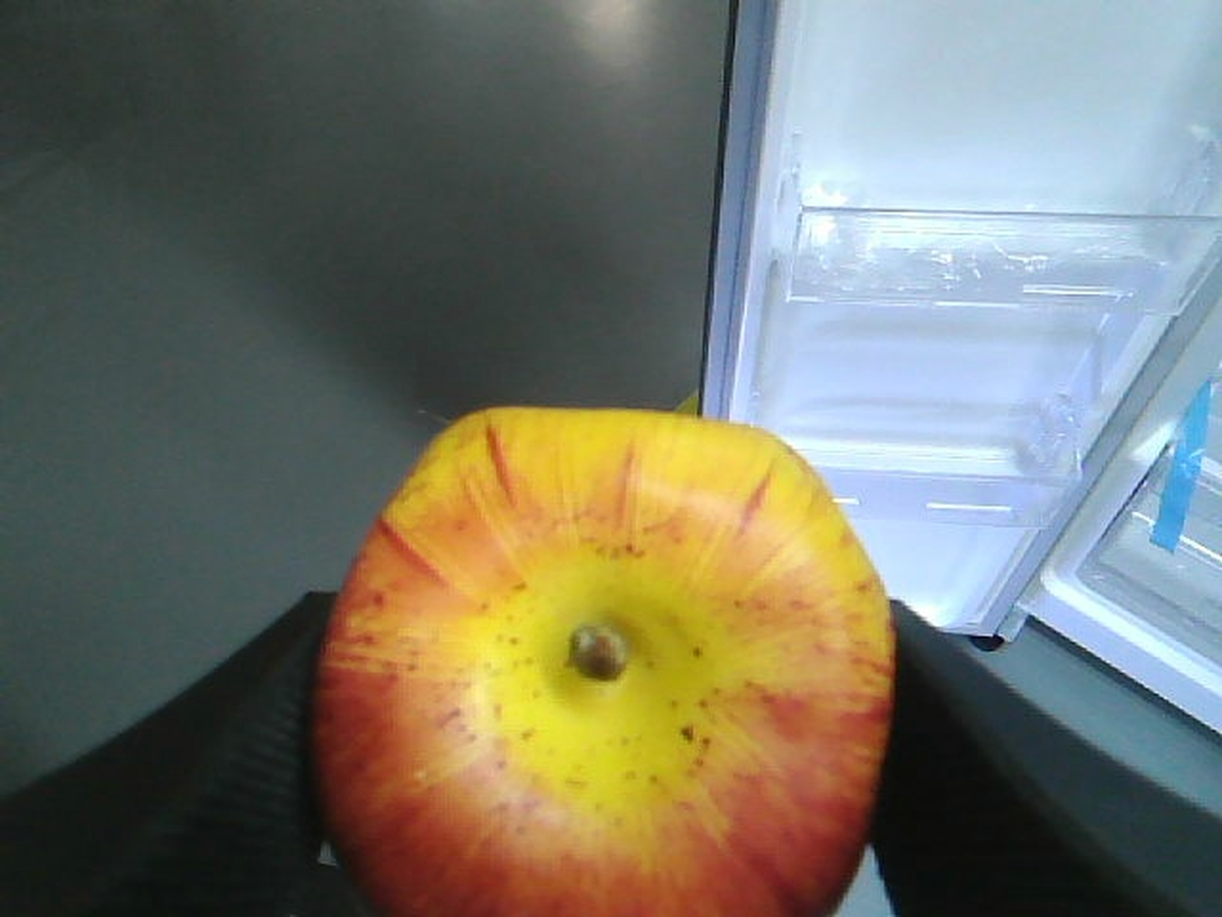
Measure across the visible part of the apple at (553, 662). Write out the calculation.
True size ~ 6.1 cm
Edges: (319, 662), (892, 662)
Apparent size = 892 - 319 = 573 px
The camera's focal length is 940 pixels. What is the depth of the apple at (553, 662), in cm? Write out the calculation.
Distance = focal length * true size / apparent size = 940 * 6.1 / 573 = 10.0 cm
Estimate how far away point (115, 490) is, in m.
1.44
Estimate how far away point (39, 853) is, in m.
0.07
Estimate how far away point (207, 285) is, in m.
1.71
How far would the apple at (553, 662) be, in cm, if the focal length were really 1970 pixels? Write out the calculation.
Distance = focal length * true size / apparent size = 1970 * 6.1 / 573 = 21.0 cm
